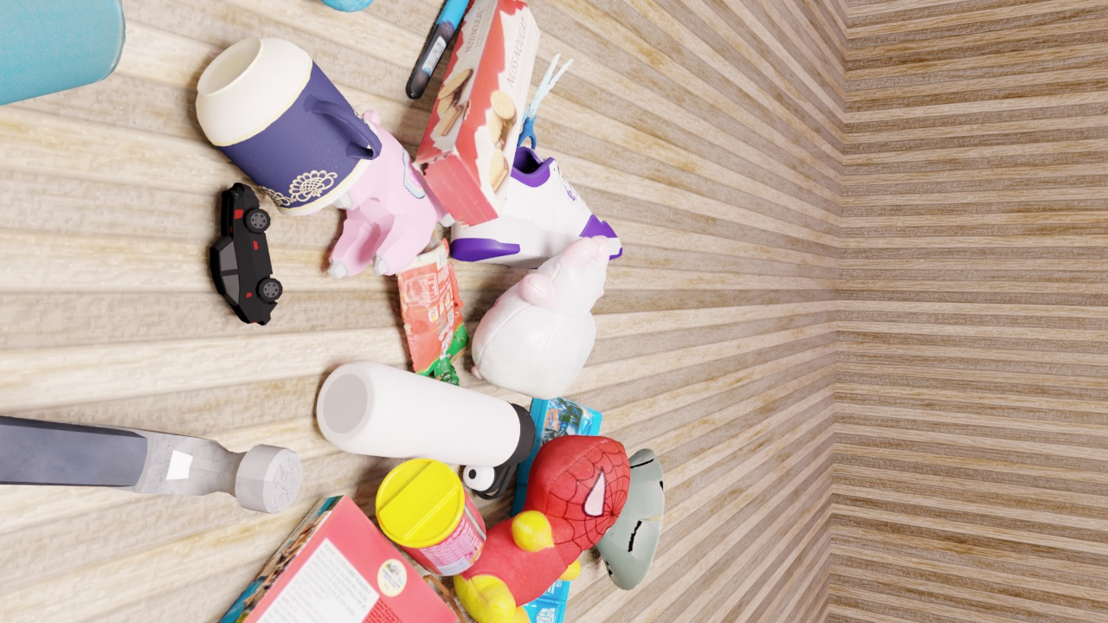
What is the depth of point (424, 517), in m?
0.607
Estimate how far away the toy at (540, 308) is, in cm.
74.5
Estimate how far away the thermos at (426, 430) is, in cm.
67.0
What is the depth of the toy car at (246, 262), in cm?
50.9
